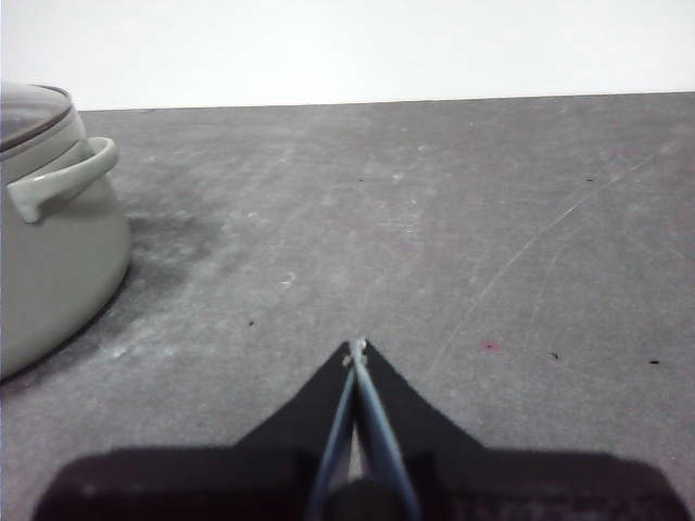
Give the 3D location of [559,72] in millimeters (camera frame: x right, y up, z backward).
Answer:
(289, 266, -700)

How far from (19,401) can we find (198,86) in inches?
25.47

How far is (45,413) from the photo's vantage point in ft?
0.94

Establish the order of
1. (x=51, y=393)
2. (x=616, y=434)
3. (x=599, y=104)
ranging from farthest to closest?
(x=599, y=104) > (x=51, y=393) > (x=616, y=434)

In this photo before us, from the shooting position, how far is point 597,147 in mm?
549

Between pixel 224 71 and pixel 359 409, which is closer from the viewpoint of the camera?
pixel 359 409

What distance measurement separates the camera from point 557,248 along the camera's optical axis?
38.6 centimetres

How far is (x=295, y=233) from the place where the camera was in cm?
44.2

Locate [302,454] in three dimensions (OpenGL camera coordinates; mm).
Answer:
(-7, -25, -62)

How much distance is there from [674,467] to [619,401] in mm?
41

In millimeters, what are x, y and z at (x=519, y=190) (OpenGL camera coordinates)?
(159, 67, -477)

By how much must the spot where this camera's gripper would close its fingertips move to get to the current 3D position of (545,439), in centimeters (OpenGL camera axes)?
(9.5, -6.4, -11.2)

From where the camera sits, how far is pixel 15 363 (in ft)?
0.96

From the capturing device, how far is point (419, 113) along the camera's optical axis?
2.321 ft

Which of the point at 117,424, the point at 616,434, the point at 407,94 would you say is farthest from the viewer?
the point at 407,94

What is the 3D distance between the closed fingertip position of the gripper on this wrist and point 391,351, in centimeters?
17.7

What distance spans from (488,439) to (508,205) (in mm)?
258

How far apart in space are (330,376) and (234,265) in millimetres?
316

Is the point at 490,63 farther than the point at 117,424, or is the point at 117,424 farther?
the point at 490,63

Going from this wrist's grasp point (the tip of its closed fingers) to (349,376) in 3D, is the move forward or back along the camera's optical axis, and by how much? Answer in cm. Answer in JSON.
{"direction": "back", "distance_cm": 2.8}

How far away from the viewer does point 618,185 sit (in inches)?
18.40

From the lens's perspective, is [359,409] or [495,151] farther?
[495,151]

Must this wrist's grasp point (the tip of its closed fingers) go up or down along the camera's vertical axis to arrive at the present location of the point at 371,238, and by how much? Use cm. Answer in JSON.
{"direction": "up", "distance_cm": 4.4}

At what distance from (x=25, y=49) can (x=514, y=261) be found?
2.945ft

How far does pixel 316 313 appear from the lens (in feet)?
1.13

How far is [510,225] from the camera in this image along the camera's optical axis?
0.42 metres

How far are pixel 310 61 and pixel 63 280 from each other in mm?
567
